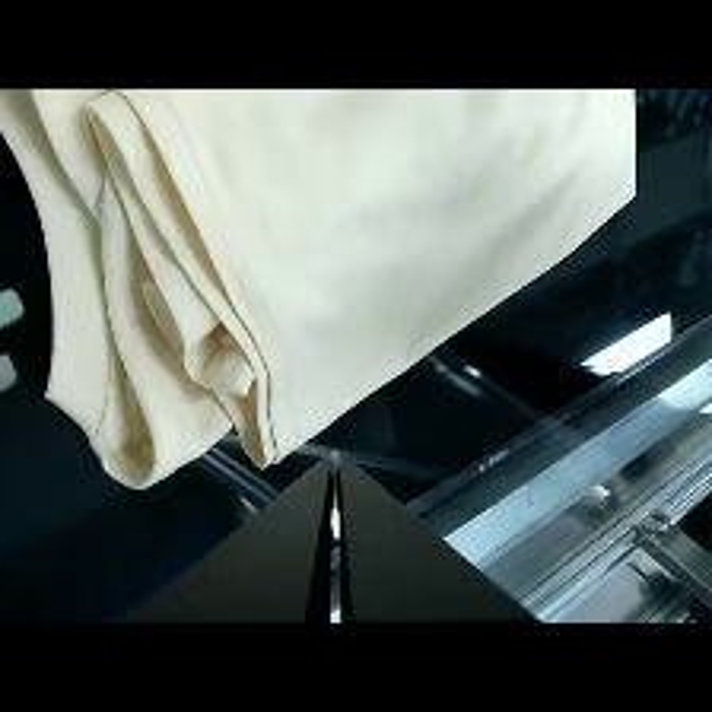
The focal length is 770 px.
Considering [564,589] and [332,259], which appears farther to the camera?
[564,589]

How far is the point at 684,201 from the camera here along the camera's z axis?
1.796 feet

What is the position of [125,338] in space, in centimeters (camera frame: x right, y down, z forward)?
(-8.4, -1.2, 31.0)

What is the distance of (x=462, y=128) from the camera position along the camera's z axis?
0.373 metres

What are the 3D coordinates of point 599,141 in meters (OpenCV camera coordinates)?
(0.151, -0.129, 0.432)

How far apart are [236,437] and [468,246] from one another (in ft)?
0.523

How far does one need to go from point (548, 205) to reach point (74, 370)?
0.901 ft

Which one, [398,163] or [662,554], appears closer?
[398,163]

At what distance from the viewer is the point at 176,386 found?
330 millimetres

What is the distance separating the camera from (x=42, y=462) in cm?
31.4

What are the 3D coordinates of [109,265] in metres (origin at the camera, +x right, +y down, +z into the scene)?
(-0.086, -0.040, 0.297)

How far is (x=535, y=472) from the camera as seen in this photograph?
0.524 meters

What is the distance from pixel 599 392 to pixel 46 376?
1.283ft

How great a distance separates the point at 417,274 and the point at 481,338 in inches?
3.39

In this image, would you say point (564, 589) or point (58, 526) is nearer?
point (58, 526)

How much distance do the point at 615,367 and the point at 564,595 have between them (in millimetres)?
171

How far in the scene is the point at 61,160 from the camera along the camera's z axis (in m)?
0.271

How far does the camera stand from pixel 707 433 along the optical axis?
2.128 feet

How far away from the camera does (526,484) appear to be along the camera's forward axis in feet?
1.692

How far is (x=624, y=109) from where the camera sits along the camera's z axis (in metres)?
0.434

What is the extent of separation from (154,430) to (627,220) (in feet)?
1.163
